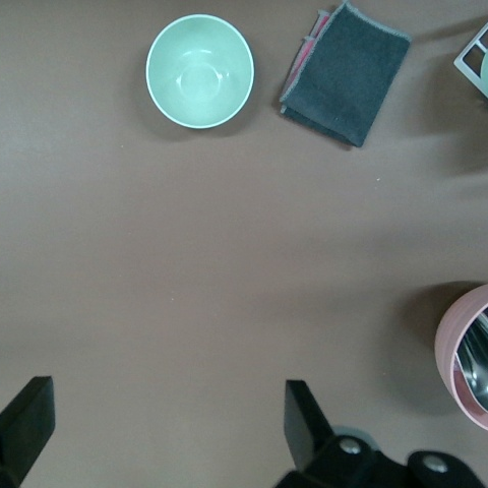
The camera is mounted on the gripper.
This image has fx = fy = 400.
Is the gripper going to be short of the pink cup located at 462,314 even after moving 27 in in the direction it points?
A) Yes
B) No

B

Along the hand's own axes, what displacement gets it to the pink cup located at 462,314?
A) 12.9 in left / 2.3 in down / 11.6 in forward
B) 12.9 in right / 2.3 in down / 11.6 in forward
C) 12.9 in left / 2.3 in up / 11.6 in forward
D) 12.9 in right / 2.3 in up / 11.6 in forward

B

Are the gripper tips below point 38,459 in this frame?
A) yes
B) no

B

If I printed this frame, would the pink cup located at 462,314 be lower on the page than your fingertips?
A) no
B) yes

A

